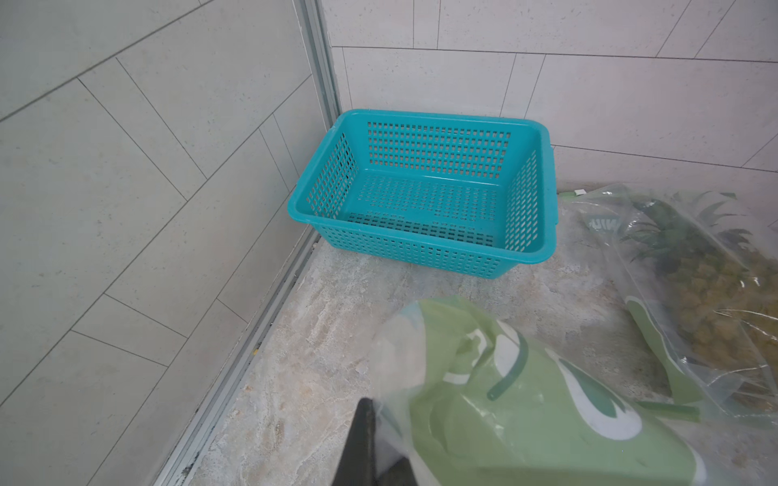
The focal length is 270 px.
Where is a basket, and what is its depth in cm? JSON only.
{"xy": [428, 189], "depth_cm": 51.1}
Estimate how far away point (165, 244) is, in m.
0.298
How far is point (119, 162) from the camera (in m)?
0.242
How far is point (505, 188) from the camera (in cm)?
48.5
